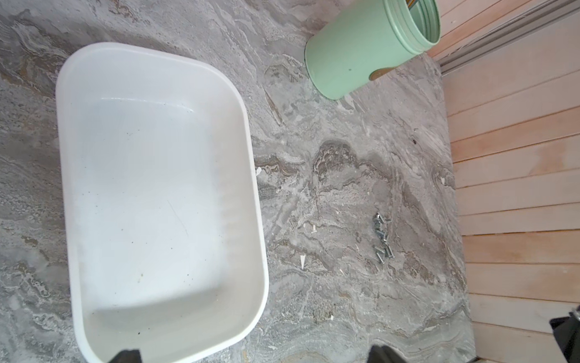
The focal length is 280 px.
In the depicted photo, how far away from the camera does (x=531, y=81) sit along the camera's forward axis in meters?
0.712

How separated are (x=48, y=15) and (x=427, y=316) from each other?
0.694m

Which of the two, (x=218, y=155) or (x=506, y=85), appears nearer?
(x=218, y=155)

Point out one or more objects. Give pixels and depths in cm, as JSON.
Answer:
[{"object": "shallow white box", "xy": [246, 161], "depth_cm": 28.1}]

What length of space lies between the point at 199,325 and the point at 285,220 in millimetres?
164

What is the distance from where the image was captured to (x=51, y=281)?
0.201 metres

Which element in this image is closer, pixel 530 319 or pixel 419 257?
pixel 419 257

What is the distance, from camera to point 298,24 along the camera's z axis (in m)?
0.465

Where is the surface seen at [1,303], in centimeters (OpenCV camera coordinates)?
(-21.6, 8.5, 17.9)

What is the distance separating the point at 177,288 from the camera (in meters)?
0.263

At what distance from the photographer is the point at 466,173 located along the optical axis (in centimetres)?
77.6

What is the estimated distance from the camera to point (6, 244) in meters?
0.187

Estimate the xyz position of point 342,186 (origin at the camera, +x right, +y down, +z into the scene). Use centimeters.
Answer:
(8.0, 1.0, 46.4)

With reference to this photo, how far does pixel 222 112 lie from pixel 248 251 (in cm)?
14.6

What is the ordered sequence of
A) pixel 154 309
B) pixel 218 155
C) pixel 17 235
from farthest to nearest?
1. pixel 218 155
2. pixel 154 309
3. pixel 17 235

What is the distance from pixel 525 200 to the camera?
0.689 metres

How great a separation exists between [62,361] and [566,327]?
494 millimetres

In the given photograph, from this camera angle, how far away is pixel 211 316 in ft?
0.881
